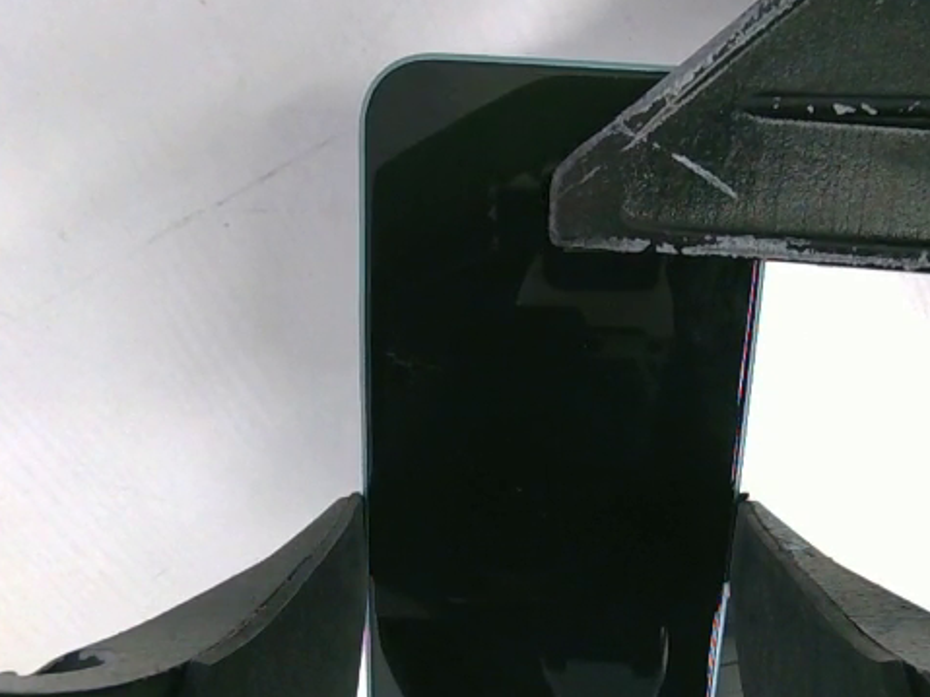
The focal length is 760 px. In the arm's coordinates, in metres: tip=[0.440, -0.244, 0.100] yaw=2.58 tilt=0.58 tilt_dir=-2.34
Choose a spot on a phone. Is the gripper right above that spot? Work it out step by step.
Phone: at (546, 437)
Where the gripper would land: (558, 517)
Error right in the picture ≈ -0.003 m
Error up in the picture ≈ 0.017 m
Picture right, in the arm's axes = (cos(yaw), sin(yaw)) = (cos(2.58), sin(2.58)) = (-0.846, 0.533)
Picture up, in the arm's axes = (-sin(yaw), cos(yaw)) = (-0.533, -0.846)
Move = error right · picture right + error up · picture up = -0.003 · (-0.846, 0.533) + 0.017 · (-0.533, -0.846) = (-0.007, -0.016) m
Target = tip + move = (0.440, -0.244) + (-0.007, -0.016) = (0.433, -0.260) m
Length of the move = √((-0.007)² + (-0.016)²) = 0.017 m
Lined up (within 0.02 m)? 0.017 < 0.02, so yes
